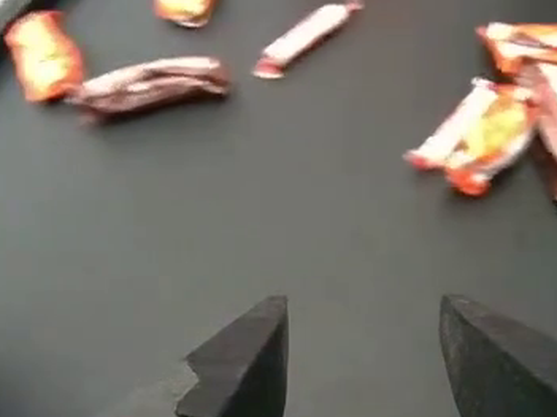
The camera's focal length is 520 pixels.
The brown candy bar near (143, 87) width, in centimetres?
2.7 centimeters
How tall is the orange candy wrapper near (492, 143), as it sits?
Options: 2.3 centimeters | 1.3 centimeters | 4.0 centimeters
2.3 centimeters
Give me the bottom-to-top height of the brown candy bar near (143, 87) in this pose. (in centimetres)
2.3 centimeters
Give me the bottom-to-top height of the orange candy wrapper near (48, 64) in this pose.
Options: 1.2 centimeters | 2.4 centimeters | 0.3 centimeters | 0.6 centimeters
2.4 centimeters
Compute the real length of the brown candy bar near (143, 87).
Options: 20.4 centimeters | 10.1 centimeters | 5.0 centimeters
10.1 centimeters
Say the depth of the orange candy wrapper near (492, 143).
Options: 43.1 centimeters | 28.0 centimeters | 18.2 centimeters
28.0 centimeters
